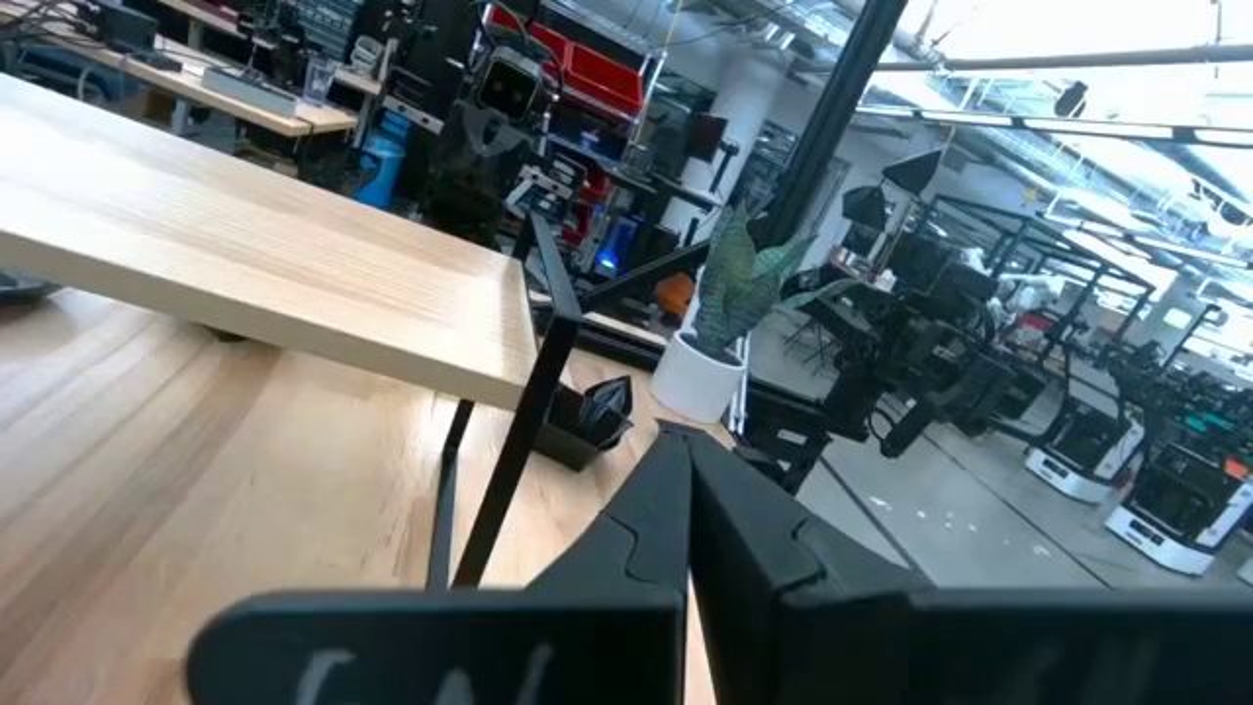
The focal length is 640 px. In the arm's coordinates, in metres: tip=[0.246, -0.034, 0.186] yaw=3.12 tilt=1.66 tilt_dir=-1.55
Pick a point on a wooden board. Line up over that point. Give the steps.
Wooden board: at (145, 222)
Where the gripper would land: below the image
Offset right in the image ≈ -0.189 m
Offset up in the image ≈ 0.134 m
Image right, in the arm's axes = (cos(yaw), sin(yaw)) = (cos(3.12), sin(3.12)) = (-1.000, 0.022)
Image up, in the arm's axes = (-sin(yaw), cos(yaw)) = (-0.022, -1.000)
Move = offset right × image right + offset up × image up = -0.189 × (-1.000, 0.022) + 0.134 × (-0.022, -1.000) = (0.186, -0.138) m
New position = tip + move = (0.246, -0.034) + (0.186, -0.138) = (0.432, -0.172) m
Length of the move = √(0.186² + (-0.138)²) = 0.232 m
Lined up already (within 0.02 m)? 0.232 ≥ 0.02, so no
